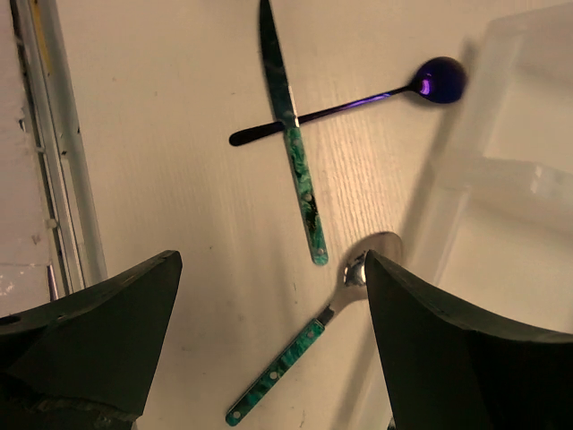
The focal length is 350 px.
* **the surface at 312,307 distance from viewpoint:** 0.30 m
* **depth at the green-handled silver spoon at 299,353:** 0.29 m
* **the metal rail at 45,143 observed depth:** 0.30 m
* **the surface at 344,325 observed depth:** 0.30 m
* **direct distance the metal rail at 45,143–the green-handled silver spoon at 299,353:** 0.28 m
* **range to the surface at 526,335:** 0.06 m
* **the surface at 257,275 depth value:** 0.30 m
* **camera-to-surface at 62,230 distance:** 0.30 m
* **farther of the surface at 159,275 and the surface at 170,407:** the surface at 170,407
